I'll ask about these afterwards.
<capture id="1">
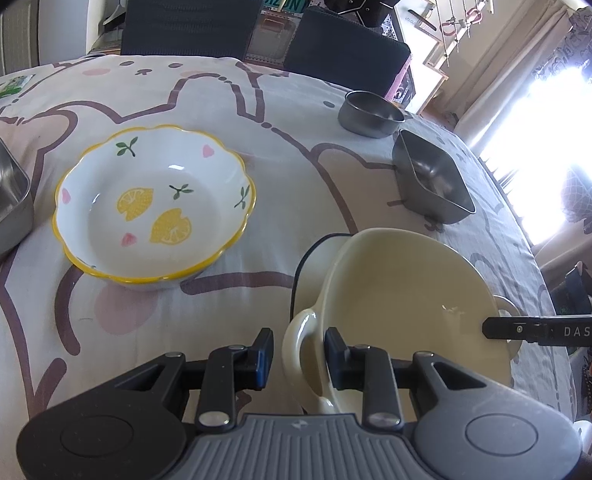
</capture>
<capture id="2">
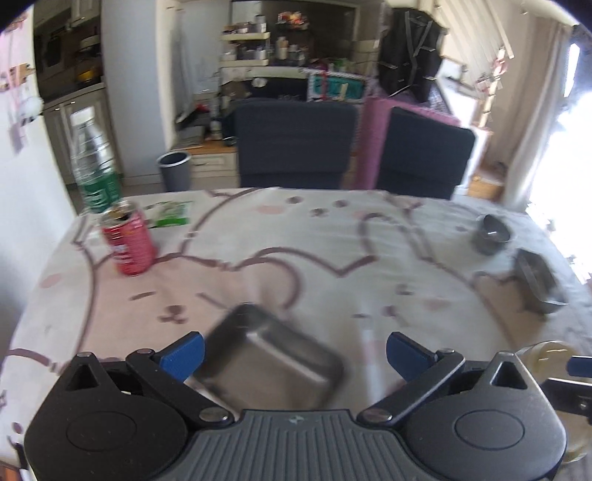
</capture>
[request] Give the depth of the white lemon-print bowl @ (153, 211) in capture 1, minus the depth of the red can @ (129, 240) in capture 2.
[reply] -10.9 cm
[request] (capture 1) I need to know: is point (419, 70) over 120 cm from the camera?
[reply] yes
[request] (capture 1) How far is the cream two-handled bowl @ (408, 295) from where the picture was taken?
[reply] 20.5 cm
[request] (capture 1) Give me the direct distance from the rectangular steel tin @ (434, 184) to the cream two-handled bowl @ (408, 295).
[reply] 26.3 cm
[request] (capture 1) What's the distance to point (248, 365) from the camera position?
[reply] 9.2 cm
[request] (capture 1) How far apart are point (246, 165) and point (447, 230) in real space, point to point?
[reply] 26.5 cm
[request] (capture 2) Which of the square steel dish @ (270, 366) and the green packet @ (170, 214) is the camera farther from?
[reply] the green packet
